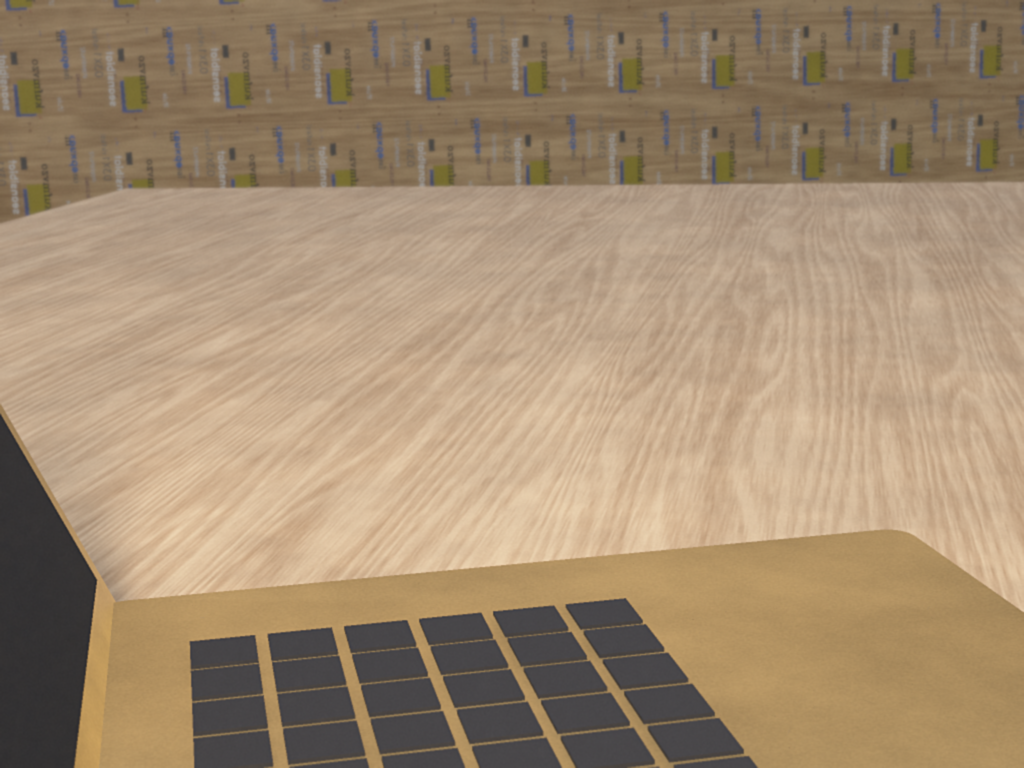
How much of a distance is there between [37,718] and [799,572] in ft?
0.70

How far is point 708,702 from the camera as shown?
1.205ft

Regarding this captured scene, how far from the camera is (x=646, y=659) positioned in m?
0.39

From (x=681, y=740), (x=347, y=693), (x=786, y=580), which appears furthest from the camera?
(x=786, y=580)

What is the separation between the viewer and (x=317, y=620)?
423 millimetres

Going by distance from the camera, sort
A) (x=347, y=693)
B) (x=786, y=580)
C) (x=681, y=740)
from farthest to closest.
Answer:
(x=786, y=580) → (x=347, y=693) → (x=681, y=740)

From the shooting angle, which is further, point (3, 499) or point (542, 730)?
point (3, 499)

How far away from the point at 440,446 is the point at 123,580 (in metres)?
0.17

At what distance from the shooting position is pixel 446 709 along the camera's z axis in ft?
1.21

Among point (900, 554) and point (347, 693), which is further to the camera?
point (900, 554)

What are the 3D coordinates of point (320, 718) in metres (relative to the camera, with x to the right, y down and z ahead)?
(-0.042, 0.073, 0.362)

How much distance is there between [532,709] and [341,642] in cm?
6.3

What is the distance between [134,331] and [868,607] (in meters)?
0.55

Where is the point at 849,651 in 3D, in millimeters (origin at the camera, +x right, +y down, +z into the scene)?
(80, 63, 393)

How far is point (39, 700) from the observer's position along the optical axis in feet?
1.06

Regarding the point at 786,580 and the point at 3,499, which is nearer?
the point at 3,499

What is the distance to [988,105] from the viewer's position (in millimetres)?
3398

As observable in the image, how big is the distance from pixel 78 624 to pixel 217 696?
0.127 feet

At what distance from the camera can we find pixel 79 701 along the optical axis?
35.3 centimetres

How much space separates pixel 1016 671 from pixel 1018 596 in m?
0.08

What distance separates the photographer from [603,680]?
38.1 cm

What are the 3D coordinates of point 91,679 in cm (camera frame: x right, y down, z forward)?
(-9.5, 6.7, 37.5)

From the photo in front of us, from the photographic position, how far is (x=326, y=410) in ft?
2.27
